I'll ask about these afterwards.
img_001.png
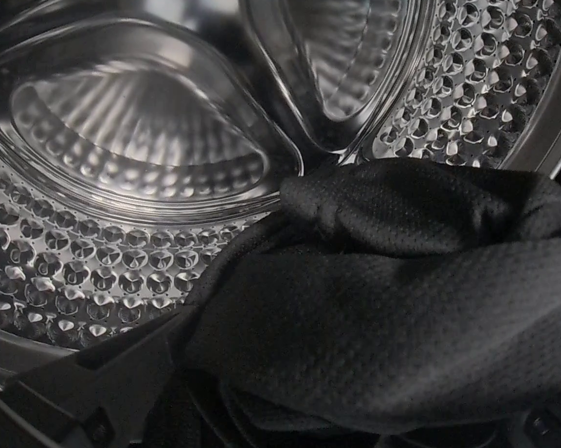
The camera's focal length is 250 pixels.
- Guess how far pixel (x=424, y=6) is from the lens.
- Around 185 mm.
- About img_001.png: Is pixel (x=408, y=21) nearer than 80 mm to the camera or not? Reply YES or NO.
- NO
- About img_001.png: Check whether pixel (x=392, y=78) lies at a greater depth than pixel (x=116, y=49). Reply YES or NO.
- YES
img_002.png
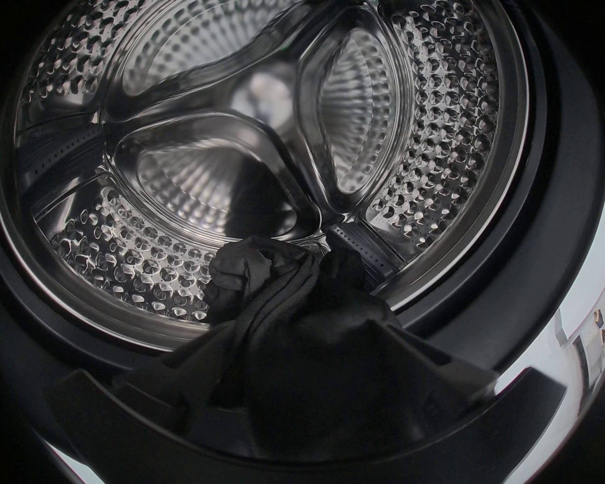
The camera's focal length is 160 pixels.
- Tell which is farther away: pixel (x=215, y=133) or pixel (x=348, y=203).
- Pixel (x=348, y=203) is the farther one.
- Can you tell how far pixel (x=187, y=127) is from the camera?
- Somewhere near 166 mm.
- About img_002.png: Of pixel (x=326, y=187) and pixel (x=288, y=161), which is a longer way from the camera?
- pixel (x=326, y=187)
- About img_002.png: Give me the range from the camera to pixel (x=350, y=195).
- Roughly 305 mm from the viewpoint.
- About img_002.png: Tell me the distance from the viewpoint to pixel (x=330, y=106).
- 196 mm.
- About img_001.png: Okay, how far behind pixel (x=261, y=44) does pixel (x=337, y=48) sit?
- It's 30 mm deeper.
